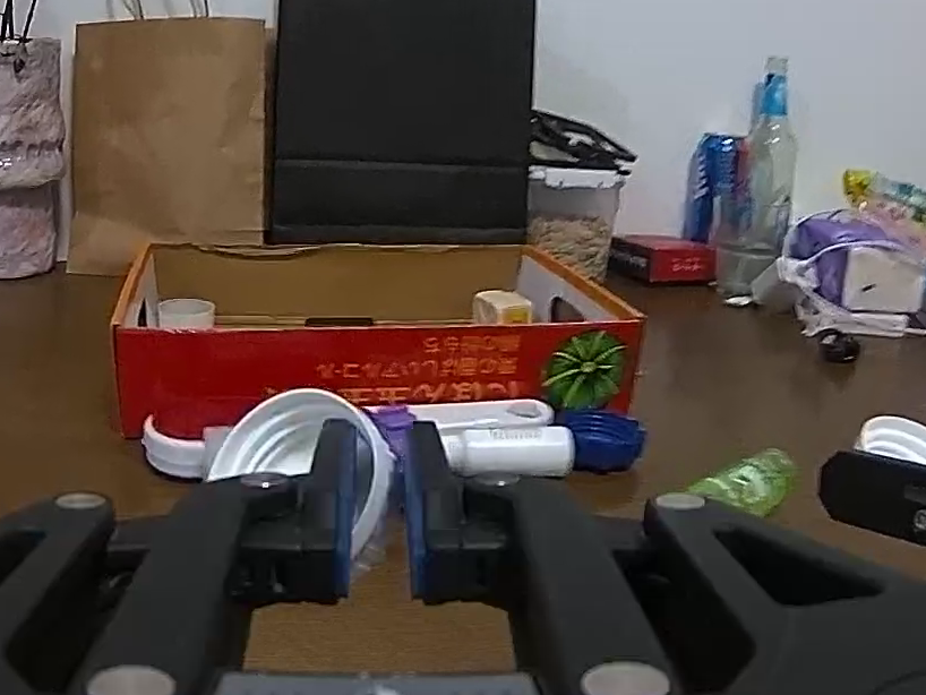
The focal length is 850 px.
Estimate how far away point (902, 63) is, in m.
0.993
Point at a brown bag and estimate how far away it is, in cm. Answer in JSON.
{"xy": [169, 99], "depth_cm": 83.0}
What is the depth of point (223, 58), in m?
0.829
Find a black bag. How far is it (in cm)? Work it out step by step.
Position in the image: (401, 68)
Edge pixels: (275, 54), (533, 64)
Size in the image = √((533 − 275)² + (64 − 54)²) = 258 px
True size ≈ 25.3 cm
Depth = focal length × true size / size in the image = 850 × 25.3 / 258 = 83.4 cm
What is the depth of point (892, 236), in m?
0.772
